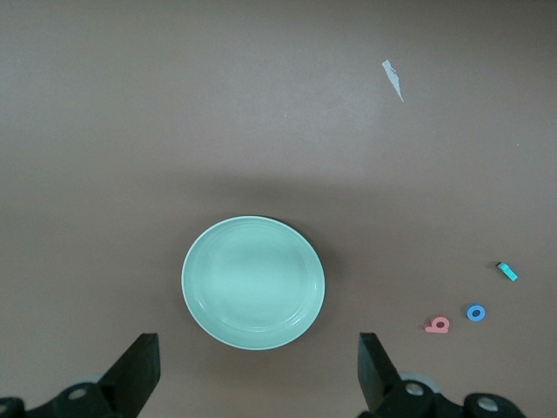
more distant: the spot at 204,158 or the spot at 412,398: The spot at 204,158
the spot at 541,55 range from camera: 15.9 in
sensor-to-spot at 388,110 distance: 16.9 in
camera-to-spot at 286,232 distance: 18.0 in
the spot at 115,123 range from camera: 17.8 in
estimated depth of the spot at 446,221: 17.9 in
